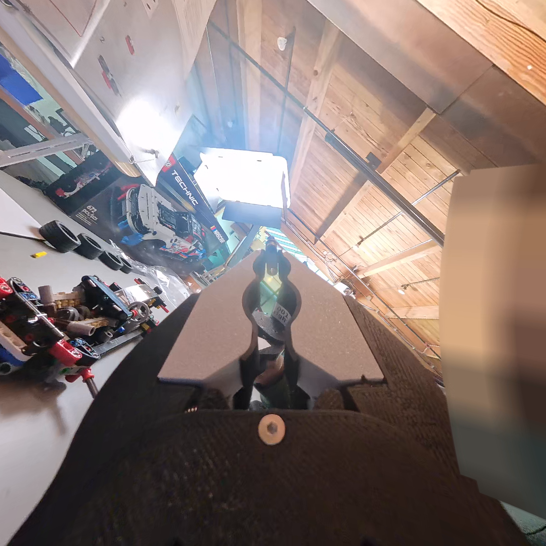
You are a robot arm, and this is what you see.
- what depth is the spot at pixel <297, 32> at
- 103.4 in or so.
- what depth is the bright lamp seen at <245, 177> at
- 28.6 in or so.
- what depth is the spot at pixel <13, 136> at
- 48.8 in or so.
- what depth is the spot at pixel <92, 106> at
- 10.5 in or so.
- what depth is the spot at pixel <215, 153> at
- 26.1 in or so.
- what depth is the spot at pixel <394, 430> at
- 2.0 in or so.
